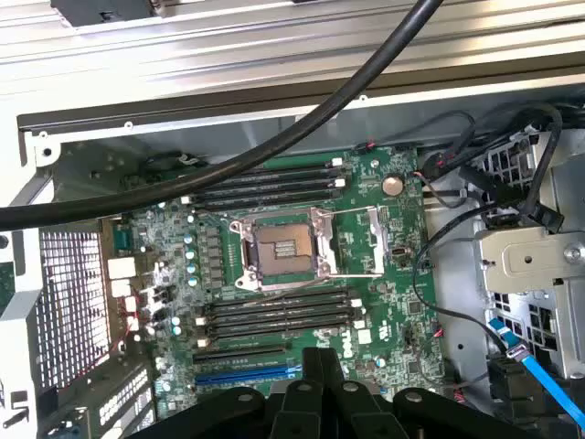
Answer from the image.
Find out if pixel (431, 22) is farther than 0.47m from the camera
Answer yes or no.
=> no
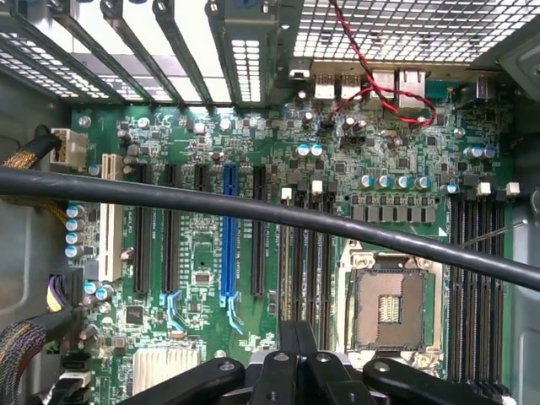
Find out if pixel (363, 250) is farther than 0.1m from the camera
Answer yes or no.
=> yes
